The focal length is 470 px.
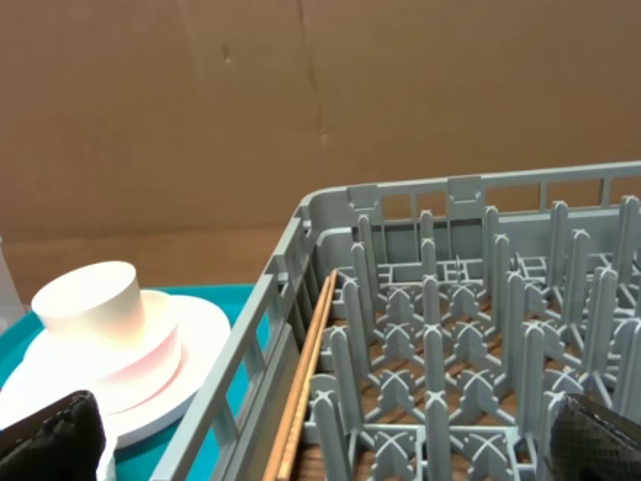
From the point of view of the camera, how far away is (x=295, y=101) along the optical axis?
58.0cm

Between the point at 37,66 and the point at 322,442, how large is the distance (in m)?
0.65

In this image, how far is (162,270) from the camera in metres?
0.60

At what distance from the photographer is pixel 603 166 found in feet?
1.32

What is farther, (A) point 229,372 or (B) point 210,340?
(B) point 210,340

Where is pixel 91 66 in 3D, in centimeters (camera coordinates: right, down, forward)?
(-29.8, -22.6, 61.6)

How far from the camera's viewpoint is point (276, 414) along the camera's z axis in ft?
0.99

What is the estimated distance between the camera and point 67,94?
2.107 feet

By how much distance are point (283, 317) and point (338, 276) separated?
13.7cm

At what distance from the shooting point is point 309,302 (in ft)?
1.34

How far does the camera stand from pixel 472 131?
553 millimetres

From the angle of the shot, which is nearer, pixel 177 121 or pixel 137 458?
pixel 137 458

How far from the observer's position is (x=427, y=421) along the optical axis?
25.4cm

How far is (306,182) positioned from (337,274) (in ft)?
0.64

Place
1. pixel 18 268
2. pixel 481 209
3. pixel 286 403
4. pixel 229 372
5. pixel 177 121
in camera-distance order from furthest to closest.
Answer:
pixel 18 268 → pixel 177 121 → pixel 481 209 → pixel 286 403 → pixel 229 372

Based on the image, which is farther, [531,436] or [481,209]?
[481,209]

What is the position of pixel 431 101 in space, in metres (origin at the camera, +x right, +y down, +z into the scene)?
(0.129, -0.161, 0.548)

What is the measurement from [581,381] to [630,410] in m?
0.05

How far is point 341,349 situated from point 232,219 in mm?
422

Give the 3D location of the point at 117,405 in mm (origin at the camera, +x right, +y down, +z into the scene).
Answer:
(-147, 120, 341)

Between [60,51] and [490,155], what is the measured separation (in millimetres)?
563

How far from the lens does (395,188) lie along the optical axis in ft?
1.46

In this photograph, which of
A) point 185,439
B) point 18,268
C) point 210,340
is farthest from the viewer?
point 18,268
